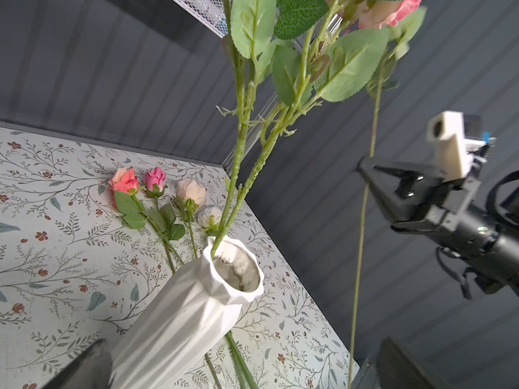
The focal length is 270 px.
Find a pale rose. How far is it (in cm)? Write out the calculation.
Location: (192, 190)
Opposite edges: (177, 188), (205, 195)
Size in the image = √((205 - 177)² + (195 - 188)²) = 29 px
Real size ≈ 7.3 cm
Distance = focal length · real size / size in the image = 270 · 7.3 / 29 = 68.0 cm
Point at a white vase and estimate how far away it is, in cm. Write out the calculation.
Location: (186, 320)
Opposite edges: (150, 302), (206, 352)
Size in the image = √((206 - 150)² + (352 - 302)²) = 75 px
Real size ≈ 7.3 cm
Distance = focal length · real size / size in the image = 270 · 7.3 / 75 = 26.3 cm
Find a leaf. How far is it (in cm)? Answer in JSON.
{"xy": [253, 9], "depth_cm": 16.1}
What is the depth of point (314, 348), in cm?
64.0
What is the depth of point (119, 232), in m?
0.508
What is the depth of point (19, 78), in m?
0.500
